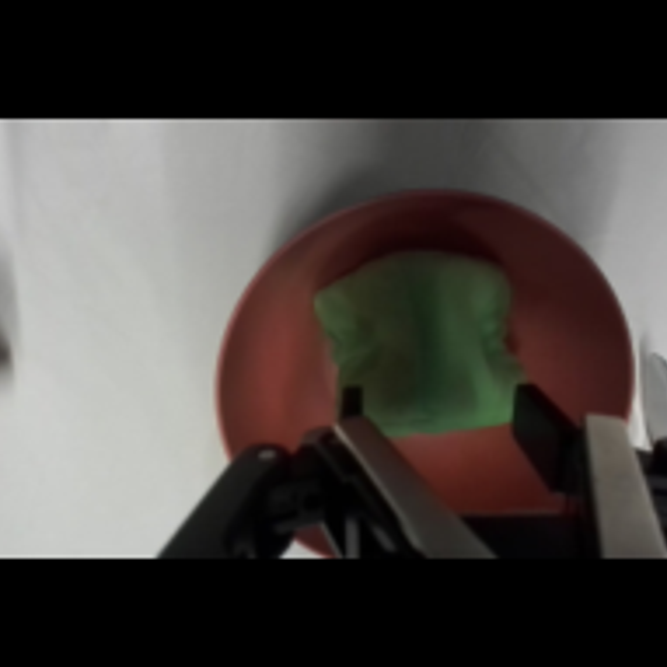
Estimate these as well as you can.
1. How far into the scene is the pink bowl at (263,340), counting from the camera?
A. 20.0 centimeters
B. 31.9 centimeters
A.
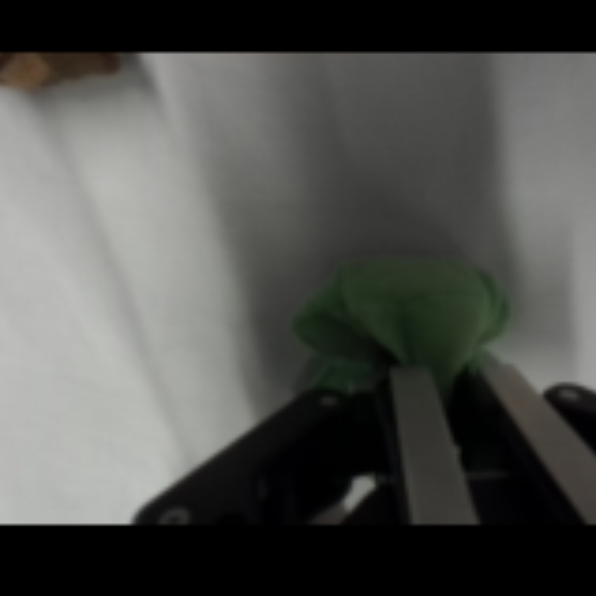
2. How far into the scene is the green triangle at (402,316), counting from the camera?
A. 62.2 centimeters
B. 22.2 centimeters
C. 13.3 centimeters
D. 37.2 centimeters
C.
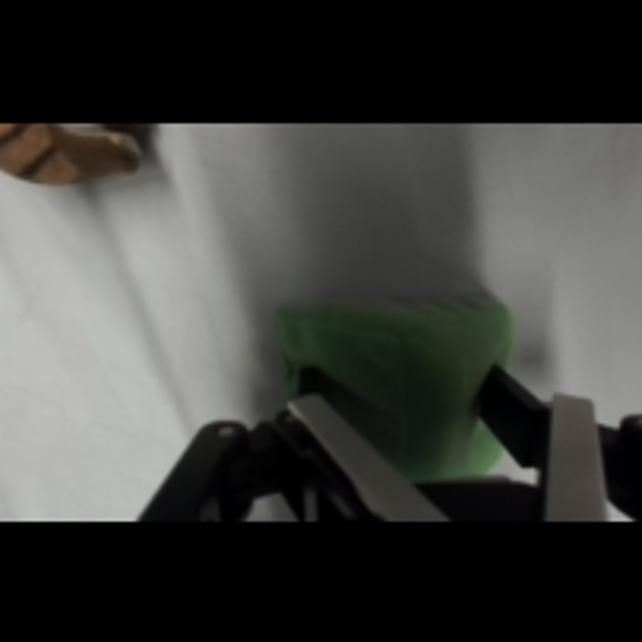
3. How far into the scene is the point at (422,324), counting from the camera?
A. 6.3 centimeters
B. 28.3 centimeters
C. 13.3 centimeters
C.
